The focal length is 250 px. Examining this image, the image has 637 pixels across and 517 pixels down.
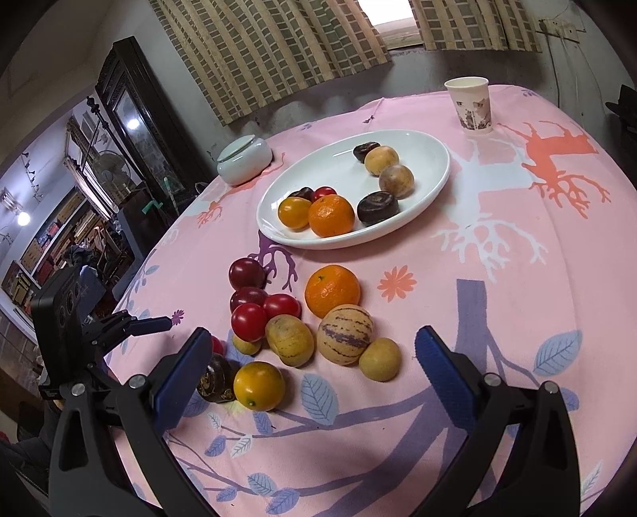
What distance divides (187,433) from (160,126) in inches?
61.63

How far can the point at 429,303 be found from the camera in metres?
0.166

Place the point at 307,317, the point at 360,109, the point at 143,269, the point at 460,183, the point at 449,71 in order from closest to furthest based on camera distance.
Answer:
the point at 307,317 → the point at 460,183 → the point at 143,269 → the point at 360,109 → the point at 449,71

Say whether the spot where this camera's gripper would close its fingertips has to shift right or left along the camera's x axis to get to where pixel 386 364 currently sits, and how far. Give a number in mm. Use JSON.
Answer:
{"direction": "right", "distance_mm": 42}

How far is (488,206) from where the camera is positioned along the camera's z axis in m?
0.190

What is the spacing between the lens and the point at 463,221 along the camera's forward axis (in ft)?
0.644

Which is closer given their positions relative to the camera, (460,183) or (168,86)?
(460,183)

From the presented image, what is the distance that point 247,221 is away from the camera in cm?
38.1

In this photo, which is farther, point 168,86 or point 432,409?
point 168,86

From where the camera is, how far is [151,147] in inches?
48.10

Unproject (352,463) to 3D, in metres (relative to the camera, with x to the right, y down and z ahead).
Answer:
(0.023, 0.126, 0.112)

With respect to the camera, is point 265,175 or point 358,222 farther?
point 265,175

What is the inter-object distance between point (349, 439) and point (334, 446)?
1.1 centimetres

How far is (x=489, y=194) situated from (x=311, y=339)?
0.220m

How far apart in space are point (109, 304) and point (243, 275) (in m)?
3.181

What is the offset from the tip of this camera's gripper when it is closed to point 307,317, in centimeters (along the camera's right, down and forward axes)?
(-0.8, 1.3, 7.6)

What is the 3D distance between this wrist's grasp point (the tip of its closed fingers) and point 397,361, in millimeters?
57

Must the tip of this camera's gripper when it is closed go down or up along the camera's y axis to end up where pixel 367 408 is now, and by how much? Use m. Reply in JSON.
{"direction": "down", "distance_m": 0.060}

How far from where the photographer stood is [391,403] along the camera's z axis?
132 millimetres

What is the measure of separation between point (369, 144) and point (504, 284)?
27.0cm

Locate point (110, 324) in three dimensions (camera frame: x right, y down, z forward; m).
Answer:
(-0.228, 0.072, 0.195)

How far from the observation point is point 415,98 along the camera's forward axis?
45.1cm

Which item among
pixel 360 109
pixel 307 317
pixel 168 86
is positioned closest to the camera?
pixel 307 317

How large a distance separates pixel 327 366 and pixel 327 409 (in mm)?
33

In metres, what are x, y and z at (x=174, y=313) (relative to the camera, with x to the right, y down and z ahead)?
(-0.202, 0.077, 0.304)

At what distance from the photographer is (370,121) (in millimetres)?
440

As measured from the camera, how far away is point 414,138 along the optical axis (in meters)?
0.291
